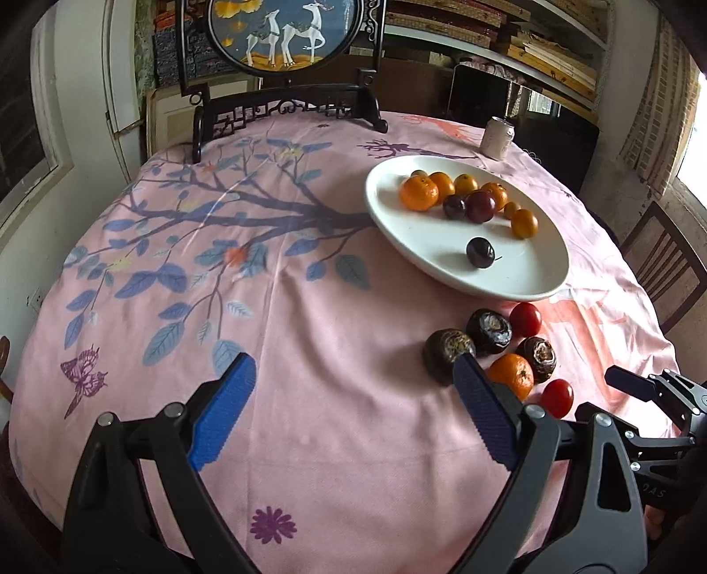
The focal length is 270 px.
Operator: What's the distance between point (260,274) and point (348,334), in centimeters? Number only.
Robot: 9.5
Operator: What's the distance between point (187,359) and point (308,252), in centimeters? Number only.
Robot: 14.2
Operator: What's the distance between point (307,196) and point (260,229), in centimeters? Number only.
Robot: 7.7
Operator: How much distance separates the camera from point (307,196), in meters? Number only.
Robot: 0.311
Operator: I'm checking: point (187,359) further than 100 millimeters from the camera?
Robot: yes
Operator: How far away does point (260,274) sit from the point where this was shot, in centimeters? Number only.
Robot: 22.7
